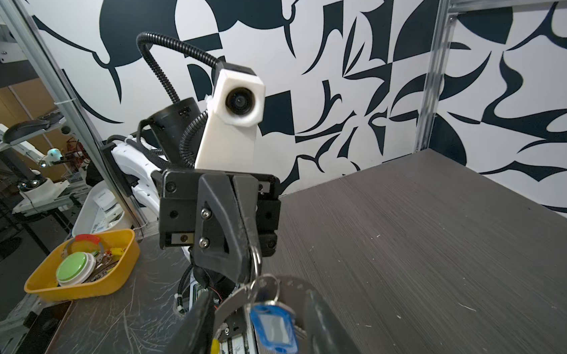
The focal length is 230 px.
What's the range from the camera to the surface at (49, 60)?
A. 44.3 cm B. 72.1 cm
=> A
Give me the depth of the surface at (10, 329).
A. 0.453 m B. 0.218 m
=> A
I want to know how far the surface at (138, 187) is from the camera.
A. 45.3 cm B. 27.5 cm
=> A
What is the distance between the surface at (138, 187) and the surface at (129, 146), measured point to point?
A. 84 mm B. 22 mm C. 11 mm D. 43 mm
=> A
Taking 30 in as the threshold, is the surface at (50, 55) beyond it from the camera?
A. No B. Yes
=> A
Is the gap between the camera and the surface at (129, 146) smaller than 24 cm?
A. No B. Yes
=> A
